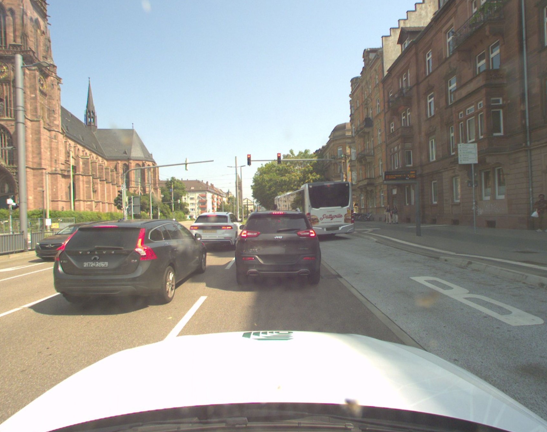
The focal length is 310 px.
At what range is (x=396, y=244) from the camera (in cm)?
1242

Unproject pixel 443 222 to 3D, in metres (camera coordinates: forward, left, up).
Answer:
(24.34, -13.05, -0.48)

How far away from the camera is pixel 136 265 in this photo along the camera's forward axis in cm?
484

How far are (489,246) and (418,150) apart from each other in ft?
60.0

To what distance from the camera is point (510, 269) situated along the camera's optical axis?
21.1 feet

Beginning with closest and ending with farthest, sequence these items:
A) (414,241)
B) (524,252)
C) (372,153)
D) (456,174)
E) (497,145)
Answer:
(524,252), (414,241), (497,145), (456,174), (372,153)

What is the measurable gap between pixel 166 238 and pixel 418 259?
23.3ft

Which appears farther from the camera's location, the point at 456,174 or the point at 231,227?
the point at 456,174

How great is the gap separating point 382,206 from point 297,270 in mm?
32759

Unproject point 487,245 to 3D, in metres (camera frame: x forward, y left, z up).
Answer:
(11.66, -7.82, -1.07)

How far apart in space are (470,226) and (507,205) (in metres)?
3.00

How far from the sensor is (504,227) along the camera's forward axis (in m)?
17.8

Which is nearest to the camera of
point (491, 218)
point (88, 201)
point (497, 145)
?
point (497, 145)

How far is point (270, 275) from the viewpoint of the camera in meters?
6.49

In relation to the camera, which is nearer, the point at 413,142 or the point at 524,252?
the point at 524,252

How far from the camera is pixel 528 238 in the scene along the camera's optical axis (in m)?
12.7

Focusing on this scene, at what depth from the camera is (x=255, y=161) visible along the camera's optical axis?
78.0 feet

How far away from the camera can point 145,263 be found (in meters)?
4.87

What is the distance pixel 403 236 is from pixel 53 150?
7284cm

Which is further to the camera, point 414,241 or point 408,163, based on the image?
point 408,163

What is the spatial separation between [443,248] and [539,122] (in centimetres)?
1027

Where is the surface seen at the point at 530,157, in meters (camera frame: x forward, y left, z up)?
(16.11, -12.92, 2.90)

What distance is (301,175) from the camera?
6333 centimetres
